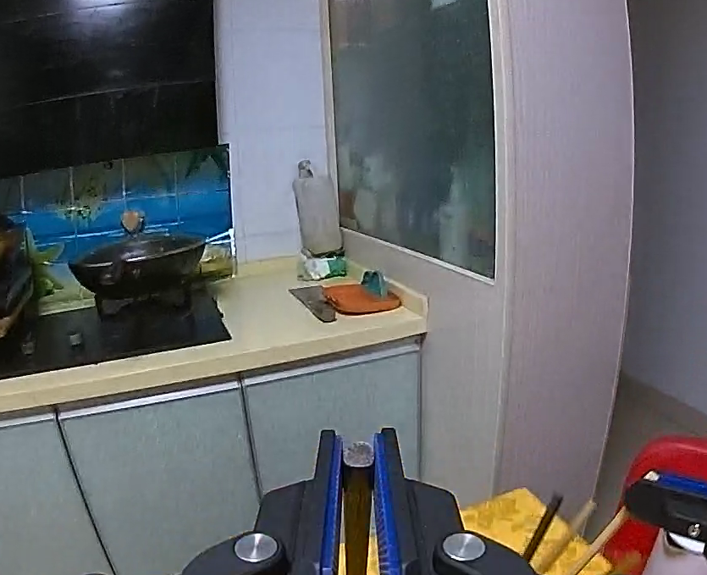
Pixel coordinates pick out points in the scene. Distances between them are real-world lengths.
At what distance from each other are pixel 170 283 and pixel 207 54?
0.585 metres

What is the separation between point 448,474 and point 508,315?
43.0cm

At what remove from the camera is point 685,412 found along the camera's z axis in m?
1.866

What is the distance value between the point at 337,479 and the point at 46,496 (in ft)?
3.376

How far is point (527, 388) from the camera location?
873 millimetres

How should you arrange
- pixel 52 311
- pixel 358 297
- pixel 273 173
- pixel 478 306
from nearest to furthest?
pixel 478 306 → pixel 358 297 → pixel 52 311 → pixel 273 173

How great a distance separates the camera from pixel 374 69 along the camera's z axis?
1159 millimetres

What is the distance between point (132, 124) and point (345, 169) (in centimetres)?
58.8

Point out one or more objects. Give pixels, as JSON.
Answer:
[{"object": "dark chopstick", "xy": [354, 572]}]

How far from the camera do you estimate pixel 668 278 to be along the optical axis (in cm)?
191.2

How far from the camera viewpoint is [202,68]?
118.9cm

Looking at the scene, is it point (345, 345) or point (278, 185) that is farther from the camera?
point (278, 185)

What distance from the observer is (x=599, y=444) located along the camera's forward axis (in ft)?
3.301

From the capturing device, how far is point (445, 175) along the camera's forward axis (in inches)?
37.52

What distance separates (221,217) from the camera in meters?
1.424

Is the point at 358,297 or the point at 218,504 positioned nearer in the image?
the point at 218,504

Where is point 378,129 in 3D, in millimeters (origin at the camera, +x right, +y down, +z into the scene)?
(58, -374, 1202)

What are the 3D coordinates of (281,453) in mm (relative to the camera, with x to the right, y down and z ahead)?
(-148, 339, 1026)
